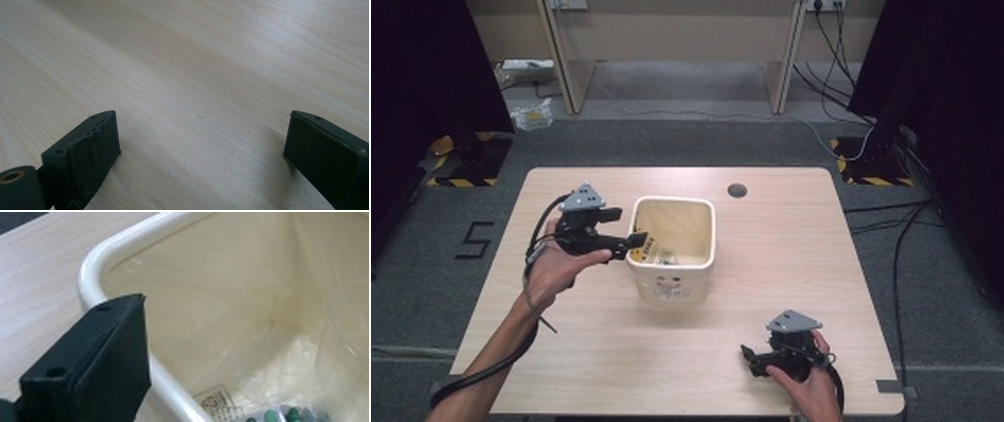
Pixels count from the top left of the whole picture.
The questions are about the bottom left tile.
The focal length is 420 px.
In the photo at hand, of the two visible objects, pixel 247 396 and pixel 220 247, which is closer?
pixel 220 247

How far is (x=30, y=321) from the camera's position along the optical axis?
37.3cm

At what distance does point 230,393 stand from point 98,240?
0.706 ft

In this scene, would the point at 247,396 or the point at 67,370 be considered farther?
the point at 247,396

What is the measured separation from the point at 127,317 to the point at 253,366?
0.790 ft

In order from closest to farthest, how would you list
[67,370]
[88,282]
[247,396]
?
[67,370] < [88,282] < [247,396]

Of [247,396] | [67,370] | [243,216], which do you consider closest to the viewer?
[67,370]

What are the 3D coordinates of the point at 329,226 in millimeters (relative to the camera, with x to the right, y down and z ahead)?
(88, -55, 245)

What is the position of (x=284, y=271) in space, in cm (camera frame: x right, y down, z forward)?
(7.1, -3.2, 28.9)

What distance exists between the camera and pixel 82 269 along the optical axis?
0.605 feet

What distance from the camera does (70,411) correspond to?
0.07 meters

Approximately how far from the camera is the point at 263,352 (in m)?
0.32

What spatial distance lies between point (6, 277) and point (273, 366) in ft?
0.83

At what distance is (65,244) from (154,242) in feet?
0.80

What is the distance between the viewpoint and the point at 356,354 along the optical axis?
28.5 cm

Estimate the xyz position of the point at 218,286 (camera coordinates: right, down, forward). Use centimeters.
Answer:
(2.2, -1.9, 26.8)

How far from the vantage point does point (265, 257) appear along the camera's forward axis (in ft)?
0.91

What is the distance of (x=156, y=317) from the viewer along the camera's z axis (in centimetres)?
24.2

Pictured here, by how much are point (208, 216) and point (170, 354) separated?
9.3 centimetres

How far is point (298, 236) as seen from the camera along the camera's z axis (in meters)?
0.27

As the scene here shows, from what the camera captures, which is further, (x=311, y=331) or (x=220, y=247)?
(x=311, y=331)

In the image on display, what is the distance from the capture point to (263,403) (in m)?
0.30
